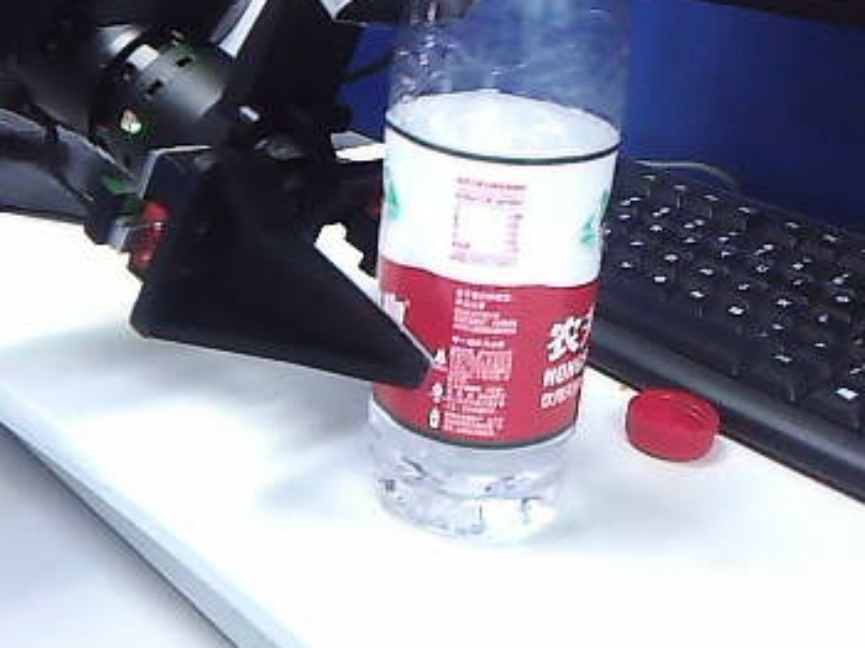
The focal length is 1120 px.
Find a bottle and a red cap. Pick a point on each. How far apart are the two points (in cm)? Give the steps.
Bottle: at (507, 75), depth ~ 29.1 cm
Red cap: at (673, 424), depth ~ 40.5 cm
Gap in the image plane ~ 12.9 cm
Depth gap = 40.5 - 29.1 = 11.4 cm
Straight-line distance = sqrt(gap in the image plane**2 + depth gap**2) = sqrt(12.9**2 + 11.4**2) = 17.2 cm
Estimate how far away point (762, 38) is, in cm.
64.7
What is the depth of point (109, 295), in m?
0.50
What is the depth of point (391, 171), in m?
0.32
